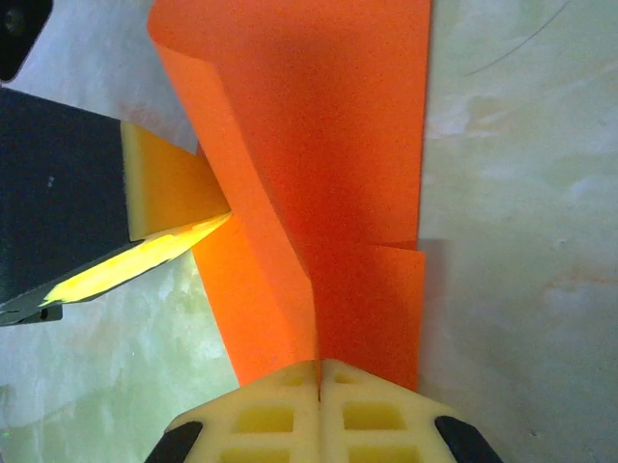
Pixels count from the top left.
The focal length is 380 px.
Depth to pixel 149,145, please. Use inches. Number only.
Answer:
4.3
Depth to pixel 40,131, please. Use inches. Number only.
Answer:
3.9
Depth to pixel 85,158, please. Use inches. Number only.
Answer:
4.0
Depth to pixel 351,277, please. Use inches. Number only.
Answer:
3.9
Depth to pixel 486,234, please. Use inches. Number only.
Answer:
3.1
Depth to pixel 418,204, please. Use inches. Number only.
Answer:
3.5
